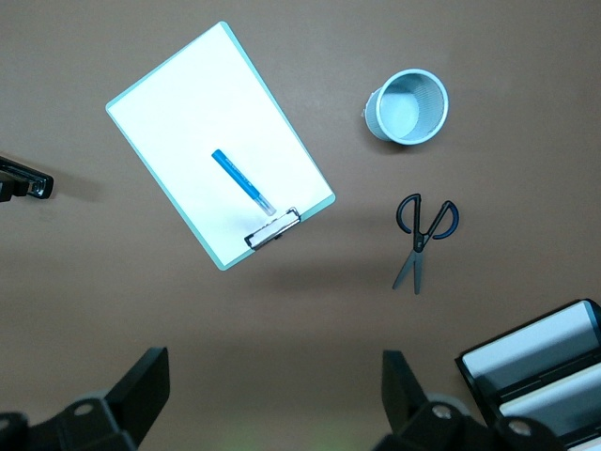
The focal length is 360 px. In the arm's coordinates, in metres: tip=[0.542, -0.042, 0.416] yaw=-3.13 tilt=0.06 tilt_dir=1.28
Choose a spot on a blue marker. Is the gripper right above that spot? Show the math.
Blue marker: pixel (223, 162)
Spot straight below the gripper: (297, 220)
Gap right in the picture ~ -0.109 m
Gap up in the picture ~ 0.091 m
Picture right, in the arm's axes = (cos(yaw), sin(yaw)) = (cos(-3.13), sin(-3.13)) = (-1.000, -0.012)
Picture up, in the arm's axes = (-sin(yaw), cos(yaw)) = (0.012, -1.000)
Move = gap right * picture right + gap up * picture up = -0.109 * (-1.000, -0.012) + 0.091 * (0.012, -1.000) = (0.110, -0.090) m
New position = tip + move = (0.542, -0.042) + (0.110, -0.090) = (0.652, -0.132) m
Distance to move = sqrt(0.110**2 + (-0.090)**2) = 0.142 m
Lined up (within 0.02 m)? 0.142 >= 0.02, so no
